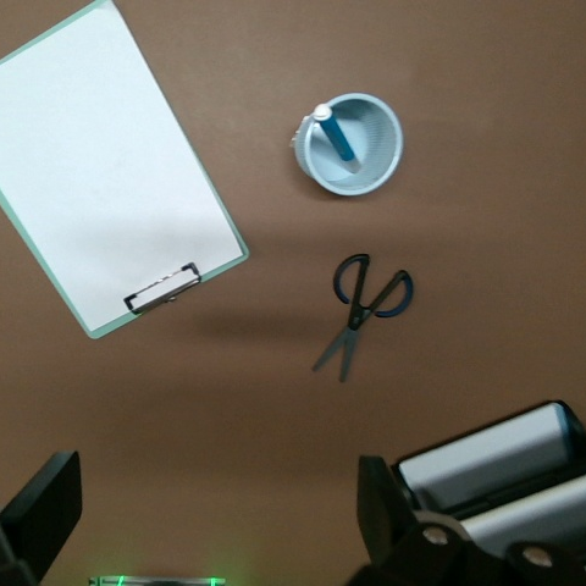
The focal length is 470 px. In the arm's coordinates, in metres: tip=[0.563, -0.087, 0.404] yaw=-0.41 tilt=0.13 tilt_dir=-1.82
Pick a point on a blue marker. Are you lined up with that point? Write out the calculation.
Blue marker: pixel (333, 134)
Spot straight below the gripper: (234, 263)
Offset right in the image ≈ 0.097 m
Offset up in the image ≈ 0.136 m
Image right, in the arm's axes = (cos(yaw), sin(yaw)) = (cos(-0.41), sin(-0.41)) = (0.917, -0.399)
Image up, in the arm's axes = (-sin(yaw), cos(yaw)) = (0.399, 0.917)
Move = offset right * image right + offset up * image up = 0.097 * (0.917, -0.399) + 0.136 * (0.399, 0.917) = (0.143, 0.086) m
New position = tip + move = (0.563, -0.087) + (0.143, 0.086) = (0.706, -0.001) m
Length of the move = sqrt(0.143^2 + 0.086^2) = 0.167 m
Lined up (within 0.02 m)? 0.167 >= 0.02, so no
